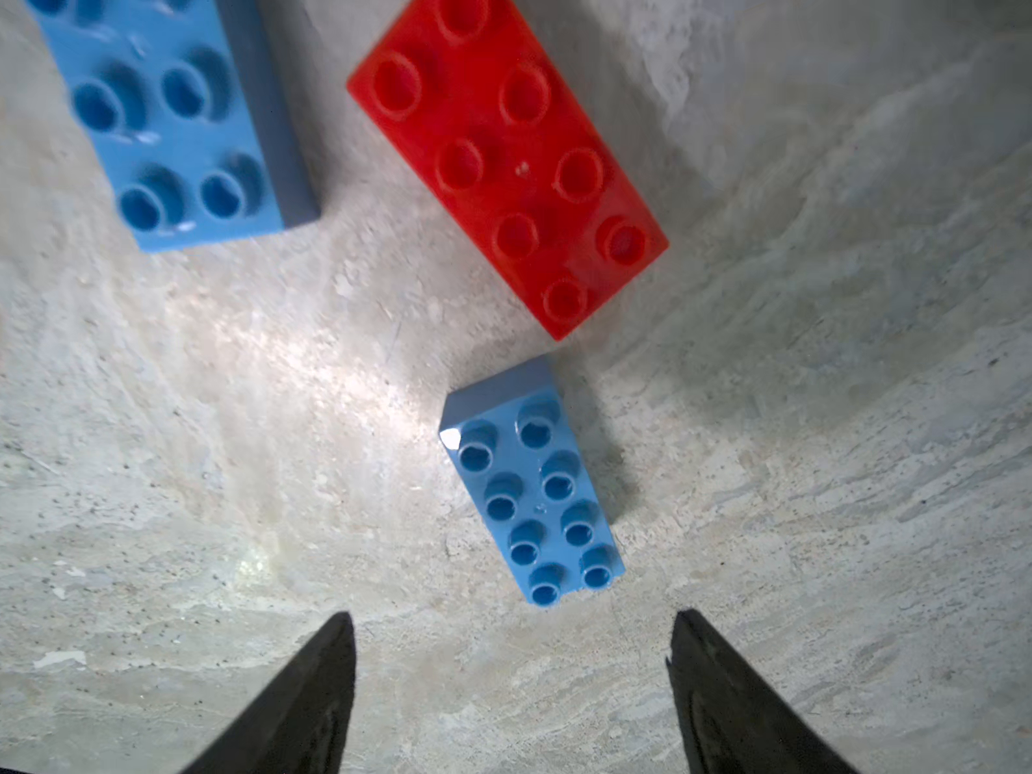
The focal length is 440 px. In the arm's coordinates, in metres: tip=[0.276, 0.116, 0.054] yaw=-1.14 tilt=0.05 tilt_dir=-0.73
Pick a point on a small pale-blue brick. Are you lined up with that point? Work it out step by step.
Small pale-blue brick: at (537, 500)
Going straight down, the gripper lands at: (505, 542)
Gap right in the picture ≈ 0.009 m
Gap up in the picture ≈ 0.010 m
Picture right, in the arm's axes = (cos(yaw), sin(yaw)) = (cos(-1.14), sin(-1.14)) = (0.418, -0.909)
Picture up, in the arm's axes = (-sin(yaw), cos(yaw)) = (0.909, 0.418)
Move = gap right · picture right + gap up · picture up = 0.009 · (0.418, -0.909) + 0.010 · (0.909, 0.418) = (0.013, -0.004) m
Target = tip + move = (0.276, 0.116) + (0.013, -0.004) = (0.289, 0.112) m
Length of the move = √(0.013² + (-0.004)²) = 0.014 m
Lined up (within 0.02 m)? 0.014 < 0.02, so yes
